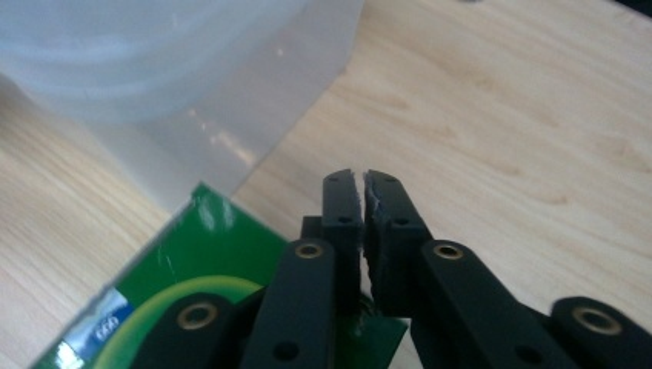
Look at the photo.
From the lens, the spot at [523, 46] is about twenty-seven centimetres away.
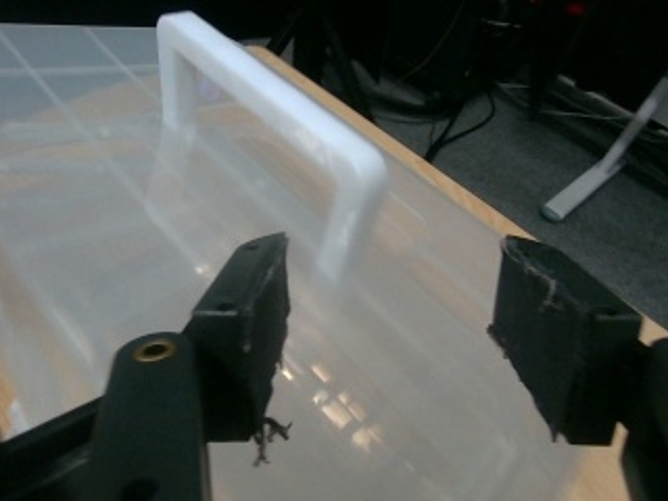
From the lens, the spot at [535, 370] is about eight centimetres away.
